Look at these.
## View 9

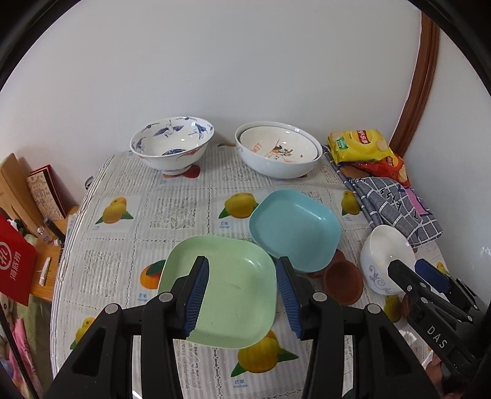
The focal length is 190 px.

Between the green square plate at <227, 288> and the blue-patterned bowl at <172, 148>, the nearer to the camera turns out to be the green square plate.
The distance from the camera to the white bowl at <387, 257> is 27 centimetres.
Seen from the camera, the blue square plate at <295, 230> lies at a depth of 31 centimetres.
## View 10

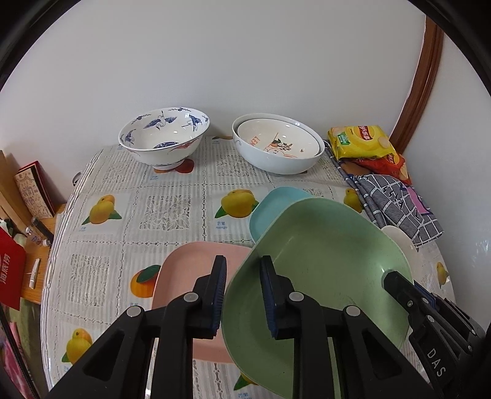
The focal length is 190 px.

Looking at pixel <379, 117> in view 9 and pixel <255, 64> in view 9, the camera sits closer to pixel <255, 64> in view 9.
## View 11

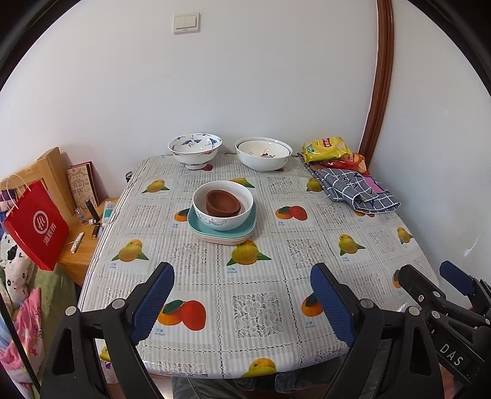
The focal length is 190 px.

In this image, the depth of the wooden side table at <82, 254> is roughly 50 centimetres.
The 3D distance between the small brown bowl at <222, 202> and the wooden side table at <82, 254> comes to 58 centimetres.
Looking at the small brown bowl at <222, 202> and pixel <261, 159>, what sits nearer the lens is the small brown bowl at <222, 202>.
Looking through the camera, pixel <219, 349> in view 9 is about 19 centimetres away.
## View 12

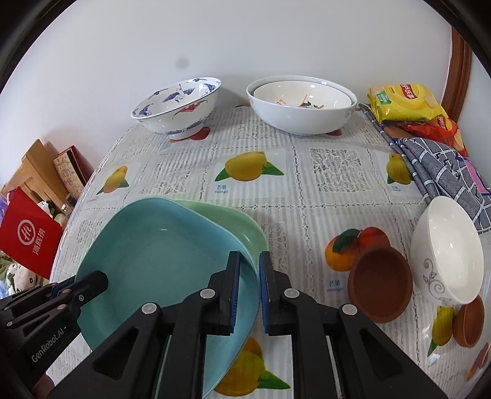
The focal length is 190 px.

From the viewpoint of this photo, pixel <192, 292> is 13 centimetres away.
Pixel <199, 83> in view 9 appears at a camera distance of 36 centimetres.
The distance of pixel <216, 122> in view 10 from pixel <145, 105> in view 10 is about 18 centimetres.
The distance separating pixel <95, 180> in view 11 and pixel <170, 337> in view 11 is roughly 82 centimetres.
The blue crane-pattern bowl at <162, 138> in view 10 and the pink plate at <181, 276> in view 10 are 31 centimetres apart.
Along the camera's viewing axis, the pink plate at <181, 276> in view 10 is 22 centimetres out.
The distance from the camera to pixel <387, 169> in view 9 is 41 centimetres.
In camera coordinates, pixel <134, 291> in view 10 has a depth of 20 centimetres.
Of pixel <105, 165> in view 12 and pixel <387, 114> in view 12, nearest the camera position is pixel <387, 114> in view 12.
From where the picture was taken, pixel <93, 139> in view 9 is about 39 centimetres away.
